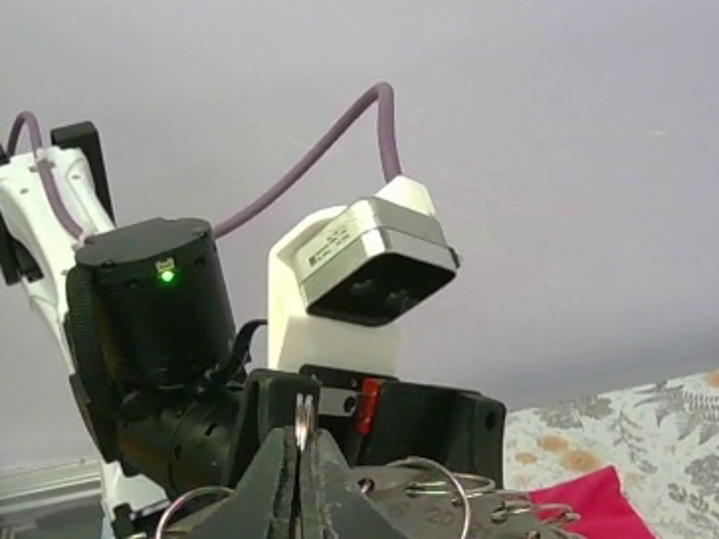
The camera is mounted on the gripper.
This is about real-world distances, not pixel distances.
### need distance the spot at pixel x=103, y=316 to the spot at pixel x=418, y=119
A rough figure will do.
approximately 573 mm

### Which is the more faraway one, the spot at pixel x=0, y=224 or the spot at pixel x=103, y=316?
the spot at pixel x=0, y=224

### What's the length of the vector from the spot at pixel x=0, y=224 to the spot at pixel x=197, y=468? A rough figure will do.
approximately 327 mm

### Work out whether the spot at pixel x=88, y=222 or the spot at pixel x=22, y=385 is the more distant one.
the spot at pixel x=22, y=385

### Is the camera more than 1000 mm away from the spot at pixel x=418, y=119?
no

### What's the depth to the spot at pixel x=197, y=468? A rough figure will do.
approximately 287 mm

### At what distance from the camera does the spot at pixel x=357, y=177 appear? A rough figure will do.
approximately 825 mm

